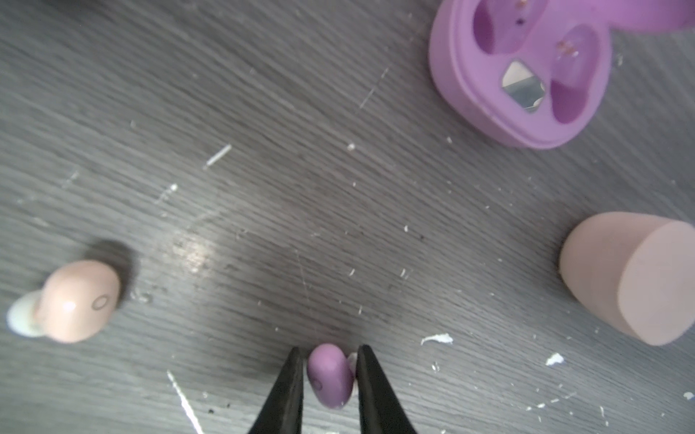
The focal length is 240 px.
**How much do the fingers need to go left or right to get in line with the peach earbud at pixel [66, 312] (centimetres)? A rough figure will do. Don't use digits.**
Left: seven centimetres

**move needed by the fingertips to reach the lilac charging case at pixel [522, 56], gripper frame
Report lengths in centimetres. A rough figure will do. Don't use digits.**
Right: five centimetres, up: ten centimetres and forward: two centimetres

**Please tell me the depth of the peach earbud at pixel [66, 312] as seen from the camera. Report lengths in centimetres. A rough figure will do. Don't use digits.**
Six centimetres

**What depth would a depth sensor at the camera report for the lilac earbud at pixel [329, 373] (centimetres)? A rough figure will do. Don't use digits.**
Nine centimetres

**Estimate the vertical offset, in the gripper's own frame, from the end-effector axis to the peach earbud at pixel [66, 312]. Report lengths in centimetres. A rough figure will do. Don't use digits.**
Up: four centimetres

